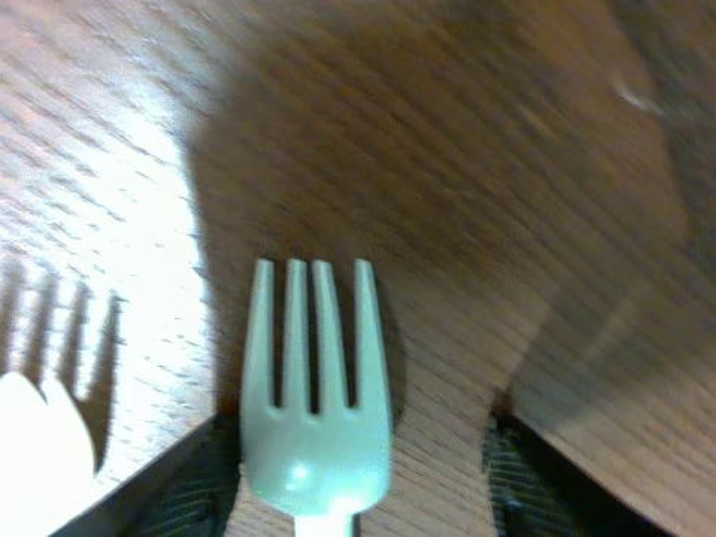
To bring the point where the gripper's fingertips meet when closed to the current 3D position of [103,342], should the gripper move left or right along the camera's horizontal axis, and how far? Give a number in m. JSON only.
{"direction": "left", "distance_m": 0.044}

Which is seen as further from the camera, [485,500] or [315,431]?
[485,500]

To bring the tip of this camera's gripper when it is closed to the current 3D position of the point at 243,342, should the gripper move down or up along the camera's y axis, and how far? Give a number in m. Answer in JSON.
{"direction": "up", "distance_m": 0.021}

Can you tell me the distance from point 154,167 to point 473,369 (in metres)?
0.063

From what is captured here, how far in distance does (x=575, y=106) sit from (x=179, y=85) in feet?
0.176

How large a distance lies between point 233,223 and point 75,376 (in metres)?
0.046

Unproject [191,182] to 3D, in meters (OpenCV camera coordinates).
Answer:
(-0.025, -0.013, 0.072)

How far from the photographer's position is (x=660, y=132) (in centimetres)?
6.8

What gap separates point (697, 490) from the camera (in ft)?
0.341

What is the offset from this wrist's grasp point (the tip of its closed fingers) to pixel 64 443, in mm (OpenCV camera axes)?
(-57, 1, 0)

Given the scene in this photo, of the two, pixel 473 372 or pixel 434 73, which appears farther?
pixel 473 372

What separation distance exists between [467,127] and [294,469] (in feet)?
0.200

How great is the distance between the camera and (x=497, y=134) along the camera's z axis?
2.67 inches

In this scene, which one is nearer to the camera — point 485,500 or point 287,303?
point 287,303

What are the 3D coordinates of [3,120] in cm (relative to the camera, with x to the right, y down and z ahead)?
(-5.0, -2.1, 6.7)

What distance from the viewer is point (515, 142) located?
6.8cm

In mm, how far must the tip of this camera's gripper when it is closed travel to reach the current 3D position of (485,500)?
36

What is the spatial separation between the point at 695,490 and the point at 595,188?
78 mm

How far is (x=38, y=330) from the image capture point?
0.084 m

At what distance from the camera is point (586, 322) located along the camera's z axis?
8.3 centimetres

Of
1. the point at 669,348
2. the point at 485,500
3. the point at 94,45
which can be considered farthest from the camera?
the point at 485,500

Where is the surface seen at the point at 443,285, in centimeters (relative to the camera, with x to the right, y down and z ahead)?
(1.4, 0.3, 8.0)

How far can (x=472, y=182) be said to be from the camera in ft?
0.234

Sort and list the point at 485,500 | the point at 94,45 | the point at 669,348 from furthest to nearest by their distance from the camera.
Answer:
the point at 485,500
the point at 669,348
the point at 94,45

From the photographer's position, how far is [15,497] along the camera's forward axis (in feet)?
0.345

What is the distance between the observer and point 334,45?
0.205 ft

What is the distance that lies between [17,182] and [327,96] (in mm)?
48
